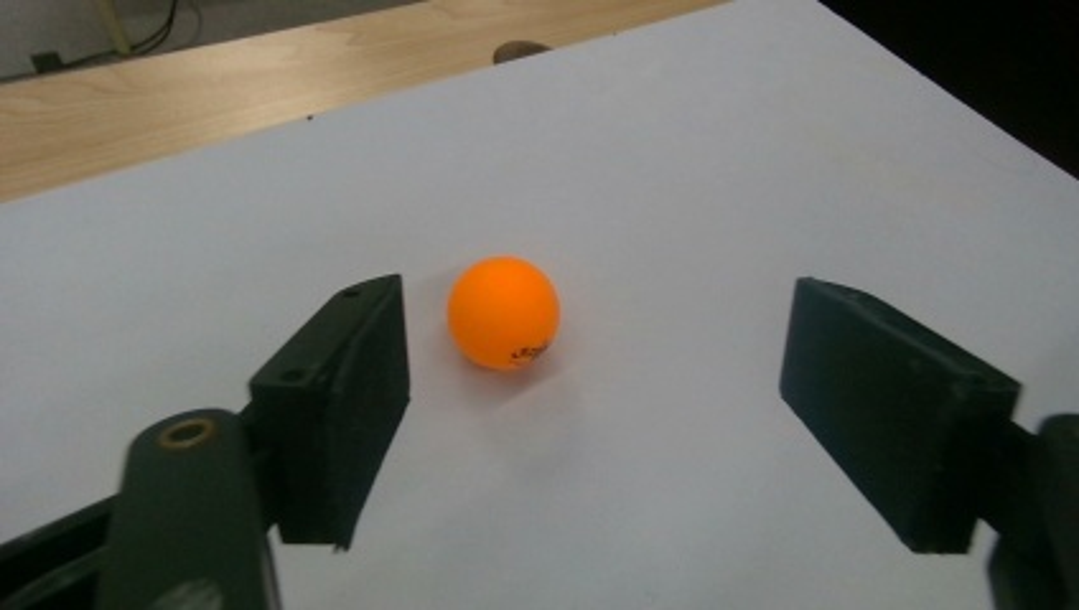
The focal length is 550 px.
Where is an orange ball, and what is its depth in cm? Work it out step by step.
Pixel: (505, 298)
Endpoints: (503, 257), (503, 369)
Size in pixels = 369 - 257 = 112 px
Real size ≈ 3.9 cm
Depth = focal length × real size / size in pixels = 550 × 3.9 / 112 = 19.2 cm
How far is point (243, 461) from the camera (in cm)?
6.2
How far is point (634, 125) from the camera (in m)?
0.30
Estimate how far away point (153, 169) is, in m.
0.23
